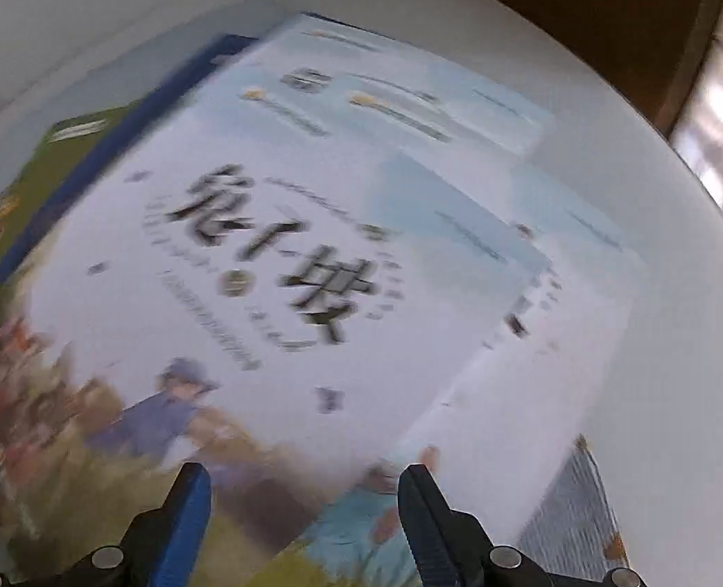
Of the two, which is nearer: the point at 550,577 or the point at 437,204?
the point at 550,577

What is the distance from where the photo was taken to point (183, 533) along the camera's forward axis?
0.075 metres

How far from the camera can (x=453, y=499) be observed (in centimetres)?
11.6

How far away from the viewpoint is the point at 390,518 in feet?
0.383

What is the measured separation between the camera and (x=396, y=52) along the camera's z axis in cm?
20.8

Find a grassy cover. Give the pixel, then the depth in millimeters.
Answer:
(503, 263), 147 millimeters

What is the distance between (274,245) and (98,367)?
78 mm

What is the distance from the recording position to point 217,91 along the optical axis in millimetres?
205

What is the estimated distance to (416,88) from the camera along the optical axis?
18.7 centimetres

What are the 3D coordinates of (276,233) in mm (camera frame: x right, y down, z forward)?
(-29, -21, 149)

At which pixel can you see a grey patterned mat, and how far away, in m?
[559, 540], 0.113 m

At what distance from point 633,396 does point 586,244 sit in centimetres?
6.0

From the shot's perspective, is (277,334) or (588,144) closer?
(277,334)

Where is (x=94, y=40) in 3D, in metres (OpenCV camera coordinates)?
(-0.267, -0.293, 0.338)

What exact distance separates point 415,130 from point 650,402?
0.143 m

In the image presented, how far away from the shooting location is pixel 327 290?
0.454 feet

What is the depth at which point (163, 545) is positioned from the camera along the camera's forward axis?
0.214 feet

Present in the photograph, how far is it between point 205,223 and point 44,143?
221mm

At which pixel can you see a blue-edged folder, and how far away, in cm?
(129, 124), 21.8 cm

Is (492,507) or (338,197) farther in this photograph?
(338,197)
